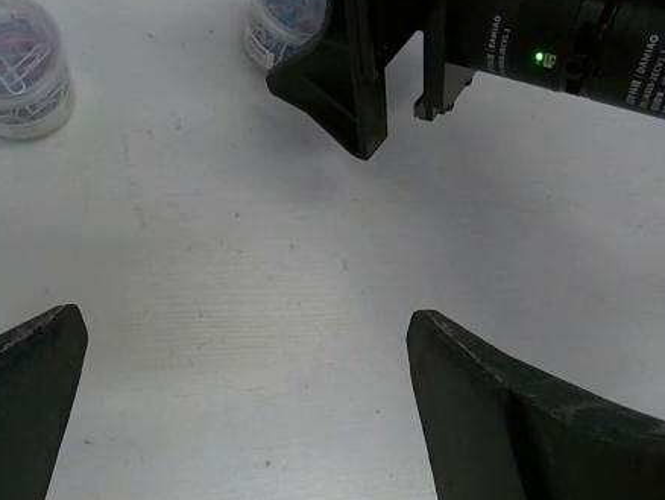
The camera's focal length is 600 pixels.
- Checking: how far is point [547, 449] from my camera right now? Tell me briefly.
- Around 3.2 inches.
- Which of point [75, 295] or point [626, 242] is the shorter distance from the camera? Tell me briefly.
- The closer one is point [75, 295].
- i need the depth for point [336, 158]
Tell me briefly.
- Roughly 14.4 inches.
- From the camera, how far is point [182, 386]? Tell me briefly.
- That's 12.2 inches.
